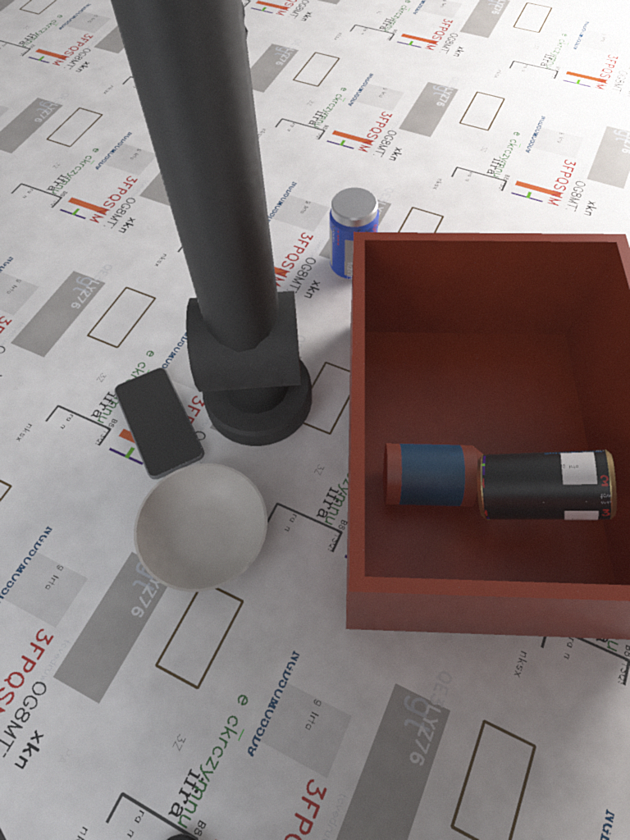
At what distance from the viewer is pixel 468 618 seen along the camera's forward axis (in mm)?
553

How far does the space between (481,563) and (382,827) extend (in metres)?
0.27

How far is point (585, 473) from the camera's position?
0.55 metres

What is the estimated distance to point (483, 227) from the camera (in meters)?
0.91

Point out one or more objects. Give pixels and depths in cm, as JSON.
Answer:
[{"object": "can", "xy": [547, 486], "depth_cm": 55.9}, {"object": "phone", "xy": [158, 423], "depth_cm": 74.7}]

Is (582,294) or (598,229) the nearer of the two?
(582,294)

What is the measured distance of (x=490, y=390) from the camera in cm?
76.1

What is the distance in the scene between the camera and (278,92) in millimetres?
1083

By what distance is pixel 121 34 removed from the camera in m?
0.38

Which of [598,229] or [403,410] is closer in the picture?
[403,410]

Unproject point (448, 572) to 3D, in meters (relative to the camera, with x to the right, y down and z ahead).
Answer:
(0.145, 0.167, 0.651)

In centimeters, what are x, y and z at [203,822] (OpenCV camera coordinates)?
(-10.2, 37.1, 55.0)

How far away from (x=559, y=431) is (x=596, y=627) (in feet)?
0.81

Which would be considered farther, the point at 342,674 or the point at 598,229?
the point at 598,229

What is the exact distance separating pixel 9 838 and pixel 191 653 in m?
0.22

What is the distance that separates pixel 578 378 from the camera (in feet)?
2.47

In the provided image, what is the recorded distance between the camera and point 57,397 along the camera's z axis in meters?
0.78

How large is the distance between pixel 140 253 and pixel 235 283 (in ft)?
1.43
